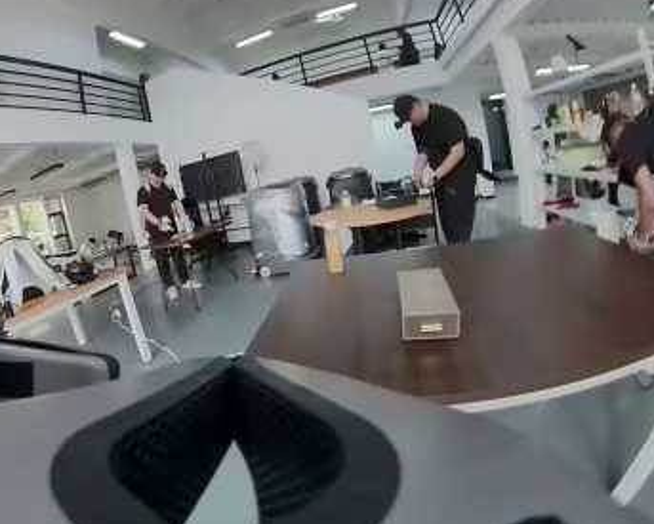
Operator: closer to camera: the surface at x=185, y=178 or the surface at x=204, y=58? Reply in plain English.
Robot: The nearer one is the surface at x=185, y=178.
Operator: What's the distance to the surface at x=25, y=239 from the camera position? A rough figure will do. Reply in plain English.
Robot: Estimated at 1.0 m.
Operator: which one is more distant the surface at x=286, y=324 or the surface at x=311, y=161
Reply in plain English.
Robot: The surface at x=311, y=161 is further.
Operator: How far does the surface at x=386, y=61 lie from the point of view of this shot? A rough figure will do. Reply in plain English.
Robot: Looks like 5.4 m.
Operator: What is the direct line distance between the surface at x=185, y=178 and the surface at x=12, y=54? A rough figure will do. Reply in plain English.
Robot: The distance is about 3.3 m.
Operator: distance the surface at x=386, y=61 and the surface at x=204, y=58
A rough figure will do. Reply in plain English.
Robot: Somewhere around 4.6 m.
